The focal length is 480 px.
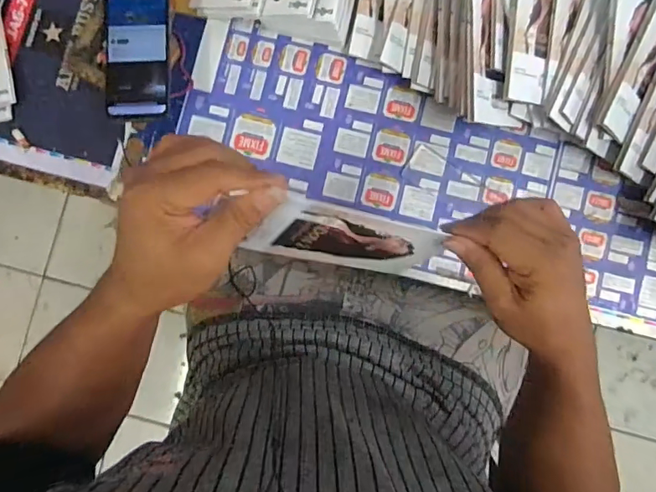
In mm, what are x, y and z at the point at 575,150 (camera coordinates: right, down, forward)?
(315, -122, 601)

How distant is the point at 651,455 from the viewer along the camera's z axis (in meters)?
1.267

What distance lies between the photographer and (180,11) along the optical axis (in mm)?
622

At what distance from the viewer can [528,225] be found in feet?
1.055

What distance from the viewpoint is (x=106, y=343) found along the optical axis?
0.318 meters

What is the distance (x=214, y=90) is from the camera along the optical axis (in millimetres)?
620

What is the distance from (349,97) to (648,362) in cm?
116.4

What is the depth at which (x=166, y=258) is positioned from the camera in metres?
0.282

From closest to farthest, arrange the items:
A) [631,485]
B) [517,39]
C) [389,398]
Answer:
[389,398] < [517,39] < [631,485]

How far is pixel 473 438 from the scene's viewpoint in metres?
0.537

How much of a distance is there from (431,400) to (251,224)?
347 mm

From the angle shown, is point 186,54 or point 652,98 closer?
point 652,98

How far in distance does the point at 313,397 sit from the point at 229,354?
12.1cm

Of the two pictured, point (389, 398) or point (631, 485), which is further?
point (631, 485)

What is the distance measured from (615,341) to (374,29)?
1.138m

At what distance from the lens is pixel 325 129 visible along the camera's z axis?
2.010 feet

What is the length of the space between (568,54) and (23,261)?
1.471 m

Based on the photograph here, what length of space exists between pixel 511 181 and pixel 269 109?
32.3 centimetres

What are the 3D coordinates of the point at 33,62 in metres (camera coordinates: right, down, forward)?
(-0.383, -0.239, 0.630)

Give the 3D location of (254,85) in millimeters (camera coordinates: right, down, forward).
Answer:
(-95, -208, 620)

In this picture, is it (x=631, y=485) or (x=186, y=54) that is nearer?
(x=186, y=54)

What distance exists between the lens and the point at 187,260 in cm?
28.3

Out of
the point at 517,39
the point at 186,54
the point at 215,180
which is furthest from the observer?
the point at 186,54
